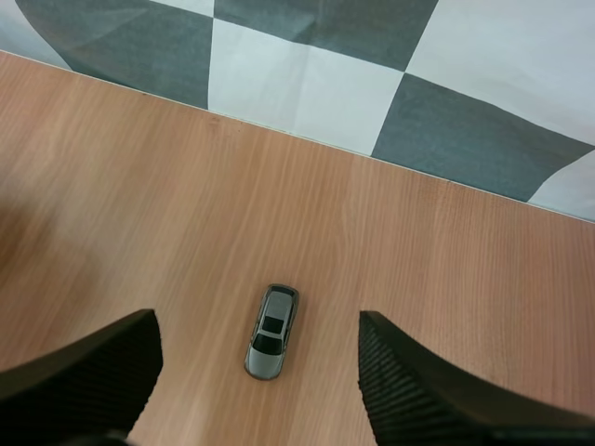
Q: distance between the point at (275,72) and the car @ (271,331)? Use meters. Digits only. 0.207
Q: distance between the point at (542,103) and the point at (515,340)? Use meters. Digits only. 0.185
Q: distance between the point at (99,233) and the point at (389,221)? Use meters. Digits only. 0.238
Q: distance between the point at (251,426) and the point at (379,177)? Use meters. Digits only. 0.228
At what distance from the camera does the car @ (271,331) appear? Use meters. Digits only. 0.249
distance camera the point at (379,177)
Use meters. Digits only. 0.331
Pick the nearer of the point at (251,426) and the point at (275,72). point at (251,426)
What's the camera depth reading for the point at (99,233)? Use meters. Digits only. 0.281
